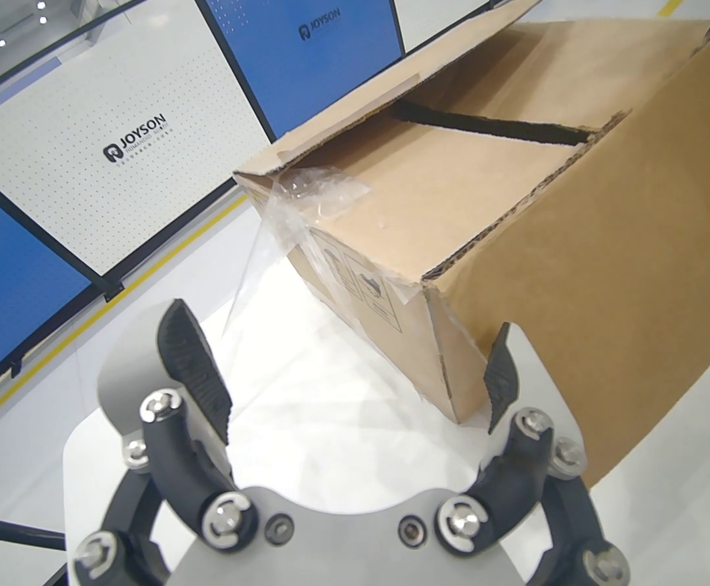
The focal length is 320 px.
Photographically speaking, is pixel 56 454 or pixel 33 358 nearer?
pixel 56 454

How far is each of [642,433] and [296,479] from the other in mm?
248

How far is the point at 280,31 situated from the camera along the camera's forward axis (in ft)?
6.885

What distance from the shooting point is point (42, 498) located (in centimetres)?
103.7

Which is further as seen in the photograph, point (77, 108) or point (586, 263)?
point (77, 108)

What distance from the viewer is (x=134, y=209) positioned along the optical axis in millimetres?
1896

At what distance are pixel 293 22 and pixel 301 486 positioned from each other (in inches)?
109.41

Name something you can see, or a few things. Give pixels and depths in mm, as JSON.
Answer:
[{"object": "box", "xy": [508, 225], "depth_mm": 120}]

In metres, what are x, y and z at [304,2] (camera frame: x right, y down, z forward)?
(-0.347, -1.976, 2.116)

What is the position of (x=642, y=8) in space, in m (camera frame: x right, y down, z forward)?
(2.413, -2.396, 2.394)

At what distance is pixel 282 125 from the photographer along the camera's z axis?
2362 mm

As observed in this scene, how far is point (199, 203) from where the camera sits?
2147 mm

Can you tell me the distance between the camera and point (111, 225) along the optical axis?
1.836 m

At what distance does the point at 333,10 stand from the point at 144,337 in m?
3.010

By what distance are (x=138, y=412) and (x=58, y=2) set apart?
263.6 cm

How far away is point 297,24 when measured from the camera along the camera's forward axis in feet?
7.046

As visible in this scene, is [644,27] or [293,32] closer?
[644,27]

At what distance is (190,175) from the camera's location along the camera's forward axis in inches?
80.79
